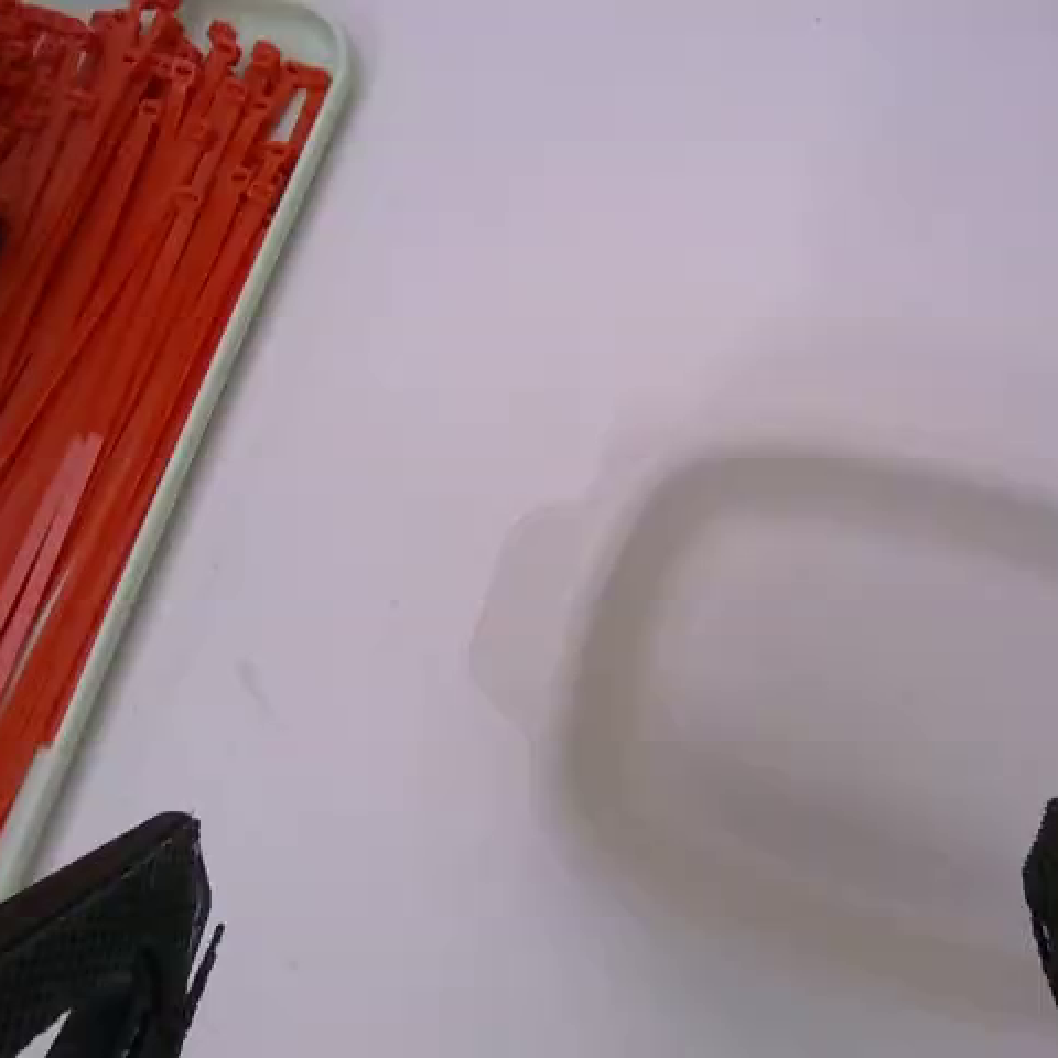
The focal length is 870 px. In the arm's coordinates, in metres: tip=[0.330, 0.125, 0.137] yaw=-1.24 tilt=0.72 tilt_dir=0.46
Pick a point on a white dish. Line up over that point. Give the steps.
White dish: pixel (902, 686)
Spot straight below the gripper: (691, 801)
Gap right in the picture ≈ 0.064 m
Gap up in the picture ≈ 0.033 m
Picture right, in the arm's axes = (cos(yaw), sin(yaw)) = (cos(-1.24), sin(-1.24)) = (0.325, -0.946)
Picture up, in the arm's axes = (-sin(yaw), cos(yaw)) = (0.946, 0.325)
Move = gap right × picture right + gap up × picture up = 0.064 × (0.325, -0.946) + 0.033 × (0.946, 0.325) = (0.052, -0.050) m
New position = tip + move = (0.330, 0.125) + (0.052, -0.050) = (0.382, 0.075) m
Distance to move = √(0.052² + (-0.050)²) = 0.072 m
Lined up before moving (within 0.02 m)? 0.072 ≥ 0.02, so no
